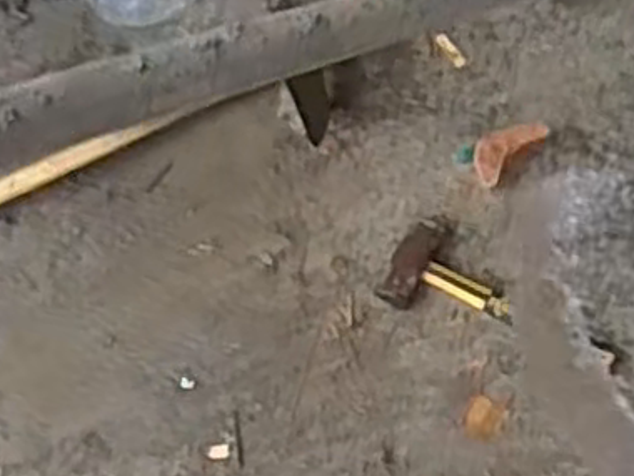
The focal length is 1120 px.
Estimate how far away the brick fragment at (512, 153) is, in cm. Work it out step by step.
Opposite edges: (480, 187), (545, 125)
Actual size ≈ 11.8 cm
Apparent size = √((545 - 480)² + (187 - 125)²) = 90 px
Distance = focal length × actual size / apparent size = 1120 × 11.8 / 90 = 146.8 cm
